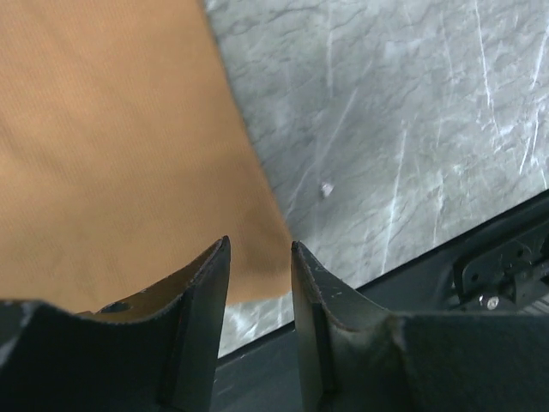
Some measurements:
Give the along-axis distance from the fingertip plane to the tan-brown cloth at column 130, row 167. roughly 1.2 inches
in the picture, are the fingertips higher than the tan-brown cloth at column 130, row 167 no
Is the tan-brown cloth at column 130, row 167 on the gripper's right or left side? left
